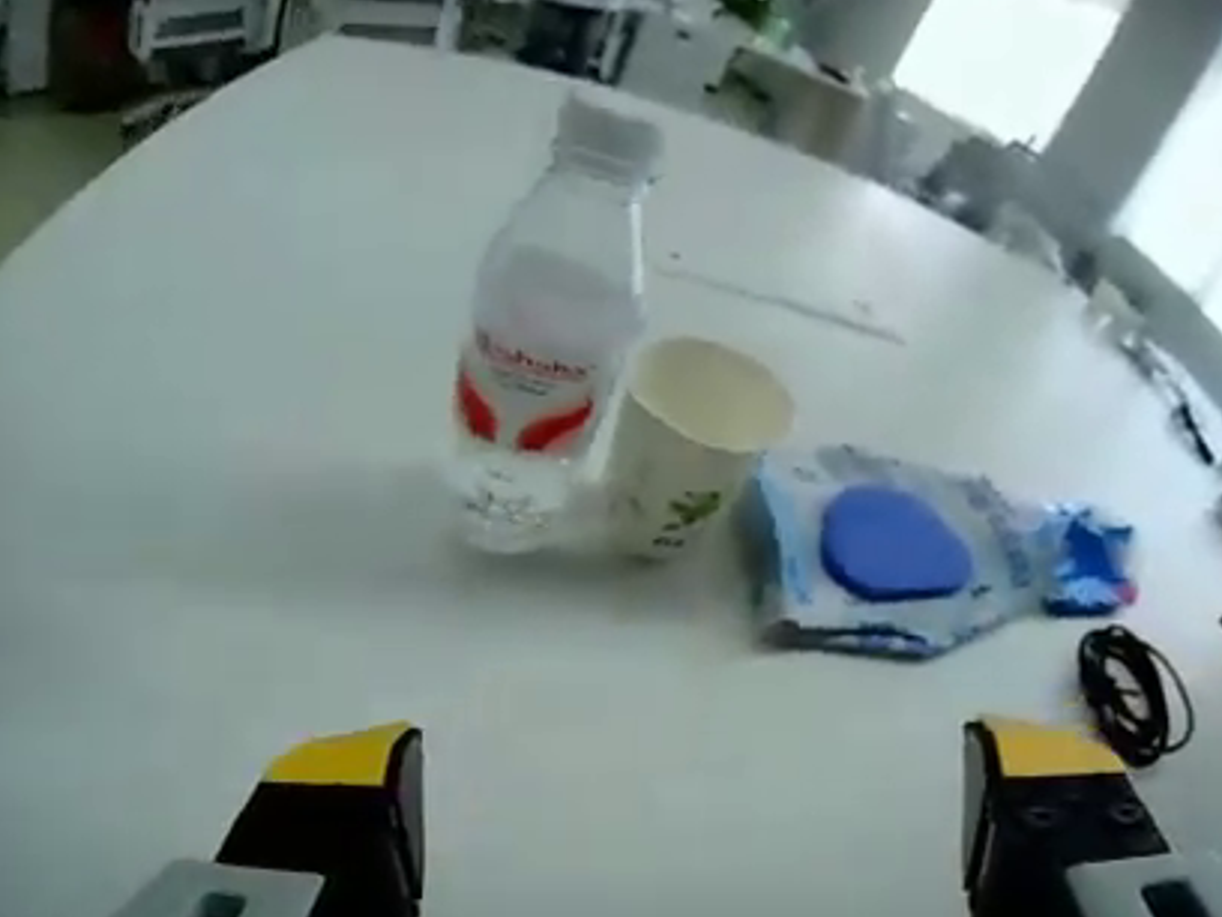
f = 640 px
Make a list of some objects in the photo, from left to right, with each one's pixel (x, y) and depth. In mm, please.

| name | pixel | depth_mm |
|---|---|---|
| clear plastic water bottle | [558, 295] | 176 |
| white paper cup | [696, 418] | 280 |
| blue wet wipes pack | [855, 549] | 320 |
| black coiled cable | [1121, 675] | 350 |

